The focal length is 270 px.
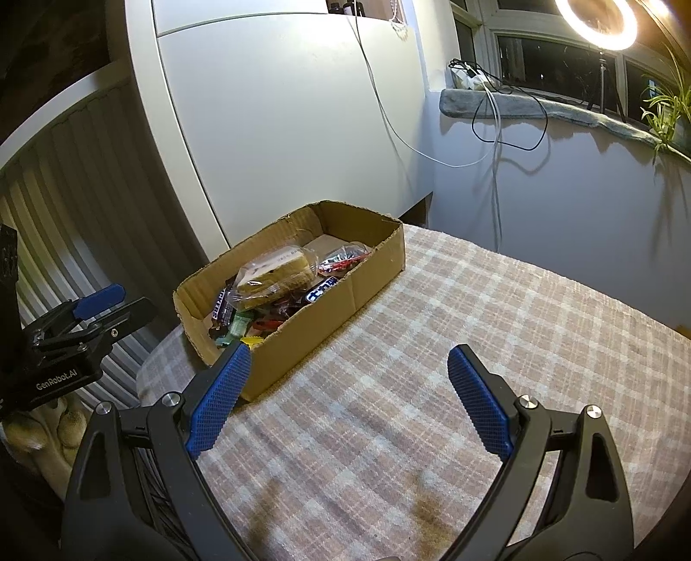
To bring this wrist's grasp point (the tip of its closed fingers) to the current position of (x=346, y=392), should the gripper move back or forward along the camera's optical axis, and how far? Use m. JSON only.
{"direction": "forward", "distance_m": 0.087}

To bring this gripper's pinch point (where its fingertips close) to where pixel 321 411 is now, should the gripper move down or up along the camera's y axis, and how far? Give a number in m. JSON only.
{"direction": "down", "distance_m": 0.082}

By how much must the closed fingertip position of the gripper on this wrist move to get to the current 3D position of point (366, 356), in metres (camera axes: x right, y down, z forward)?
(0.018, 0.043, 0.116)

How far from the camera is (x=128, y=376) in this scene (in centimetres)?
39.4

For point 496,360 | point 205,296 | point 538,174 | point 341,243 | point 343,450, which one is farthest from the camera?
point 538,174

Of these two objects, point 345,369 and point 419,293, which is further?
point 419,293

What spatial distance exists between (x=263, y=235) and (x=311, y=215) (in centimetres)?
8.4

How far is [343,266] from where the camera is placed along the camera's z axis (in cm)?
27.1

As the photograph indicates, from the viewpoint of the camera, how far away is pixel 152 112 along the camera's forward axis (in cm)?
21.3

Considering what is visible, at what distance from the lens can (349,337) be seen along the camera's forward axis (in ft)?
0.876

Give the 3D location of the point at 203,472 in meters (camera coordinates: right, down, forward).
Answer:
(-0.129, 0.179, 0.163)

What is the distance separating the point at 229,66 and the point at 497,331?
46.8 centimetres

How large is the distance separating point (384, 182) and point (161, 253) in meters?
0.497

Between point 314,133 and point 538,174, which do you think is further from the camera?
point 538,174

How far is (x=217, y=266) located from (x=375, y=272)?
0.665 ft

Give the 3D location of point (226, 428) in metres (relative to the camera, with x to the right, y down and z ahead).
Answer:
(-0.112, 0.145, 0.200)

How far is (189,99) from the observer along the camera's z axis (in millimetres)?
245

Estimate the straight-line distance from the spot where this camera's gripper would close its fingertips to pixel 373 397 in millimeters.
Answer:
108

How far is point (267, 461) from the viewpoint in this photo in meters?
0.172

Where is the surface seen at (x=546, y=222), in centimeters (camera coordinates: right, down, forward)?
(52.4, -13.2, 54.7)

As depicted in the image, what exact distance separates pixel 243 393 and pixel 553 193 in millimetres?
737

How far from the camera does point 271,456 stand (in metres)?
0.176

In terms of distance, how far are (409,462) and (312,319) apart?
14.7 cm

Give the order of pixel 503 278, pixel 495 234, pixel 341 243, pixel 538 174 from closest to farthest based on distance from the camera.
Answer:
1. pixel 503 278
2. pixel 341 243
3. pixel 538 174
4. pixel 495 234

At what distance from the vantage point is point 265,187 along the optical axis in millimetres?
386

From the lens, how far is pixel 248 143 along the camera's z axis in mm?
336

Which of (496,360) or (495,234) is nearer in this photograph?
(496,360)
